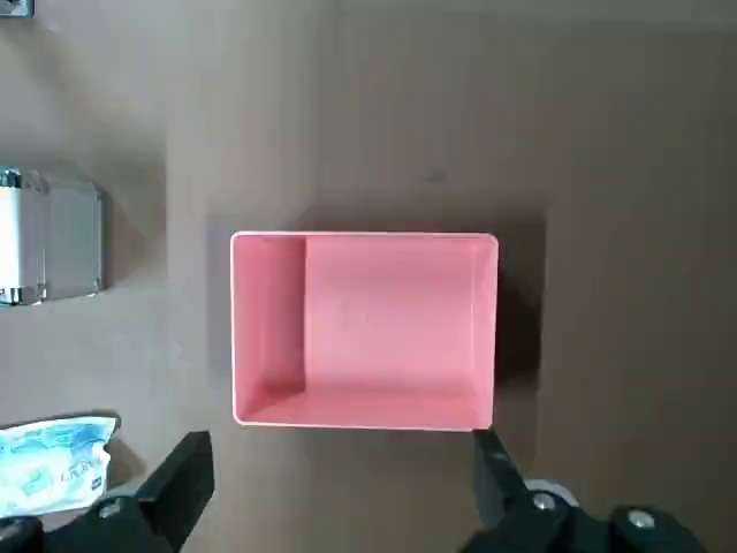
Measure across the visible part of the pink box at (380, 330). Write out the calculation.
Physical size ≈ 27.9 cm
Opposite edges: (232, 329), (495, 332)
Size in pixels = √((495 - 232)² + (332 - 329)²) = 263 px
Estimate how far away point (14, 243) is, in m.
0.428
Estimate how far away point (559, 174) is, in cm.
52.9
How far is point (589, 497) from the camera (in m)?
0.556
